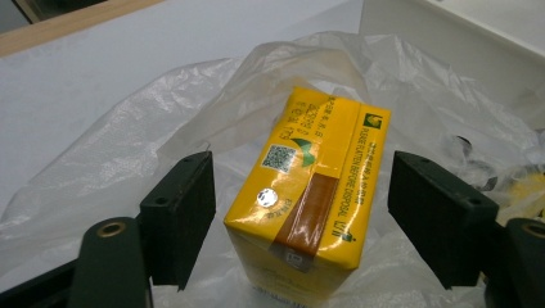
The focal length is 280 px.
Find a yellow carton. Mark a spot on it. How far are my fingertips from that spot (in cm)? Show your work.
Where the fingertips would meet: pixel (296, 172), depth ≈ 11.4 cm
Yellow carton: pixel (314, 193), depth ≈ 8.6 cm
Forward = object depth - fingertip depth = 8.6 - 11.4 = -2.8 cm
Right of the fingertips ≈ 0.3 cm
Down from the fingertips ≈ 0.5 cm
Total distance = √(forward² + right² + down²) = √((-2.8)² + 0.3² + 0.5²) = 2.9 cm
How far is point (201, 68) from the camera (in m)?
0.283
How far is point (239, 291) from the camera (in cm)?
16.6
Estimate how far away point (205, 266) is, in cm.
17.4
